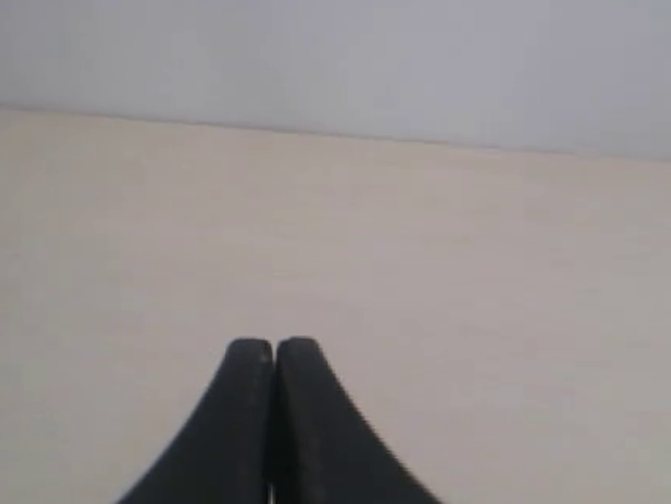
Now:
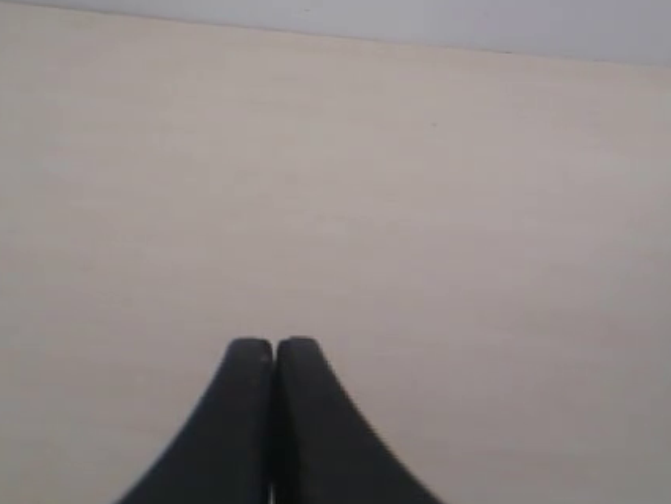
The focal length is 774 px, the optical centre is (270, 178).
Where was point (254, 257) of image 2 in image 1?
[443, 430]
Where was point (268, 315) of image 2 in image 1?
[462, 503]
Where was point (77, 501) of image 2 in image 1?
out of view
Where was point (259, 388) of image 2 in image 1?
on the gripper
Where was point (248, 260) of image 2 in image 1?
[437, 433]
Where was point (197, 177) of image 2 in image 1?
[381, 328]
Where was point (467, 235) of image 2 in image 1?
[668, 406]
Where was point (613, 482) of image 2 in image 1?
out of view
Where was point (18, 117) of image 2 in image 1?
[210, 257]
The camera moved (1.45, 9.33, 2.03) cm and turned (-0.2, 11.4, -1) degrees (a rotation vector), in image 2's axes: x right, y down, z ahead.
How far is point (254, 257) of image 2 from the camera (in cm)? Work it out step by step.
In image 1: (443, 430)
Lens distortion: small
Corrected for the turn = (443, 430) rotated by (0.2, -11.4, 1) degrees = (282, 423)
Parallax in y = 423 - 257 = 166 px
Pixels from centre = 423 - 178 = 245 px
Depth = (focal length × move down - pixels from centre × move ahead) / parallax = (774 × 9.33 - 245 × 2.03) / 166 = (7221.42 - 497.35) / 166 = 6724.07 / 166 = 40.5 cm
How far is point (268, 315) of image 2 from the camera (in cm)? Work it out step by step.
In image 1: (462, 503)
Lens distortion: small
Corrected for the turn = (462, 503) rotated by (0.2, -11.4, 1) degrees = (299, 493)
Parallax in y = 493 - 315 = 178 px
Pixels from centre = 493 - 178 = 315 px
Depth = (focal length × move down - pixels from centre × move ahead) / parallax = (774 × 9.33 - 315 × 2.03) / 178 = (7221.42 - 639.45) / 178 = 6581.97 / 178 = 37.0 cm
